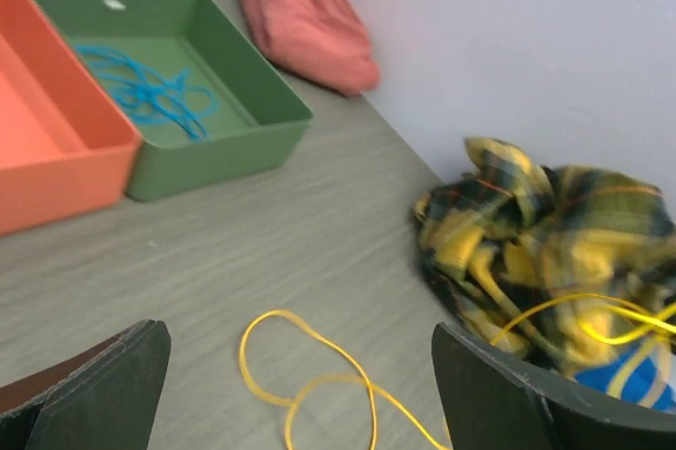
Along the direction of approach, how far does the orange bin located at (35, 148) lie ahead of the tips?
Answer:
0.201 meters.
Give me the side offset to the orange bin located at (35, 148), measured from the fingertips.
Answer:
0.191 meters left.
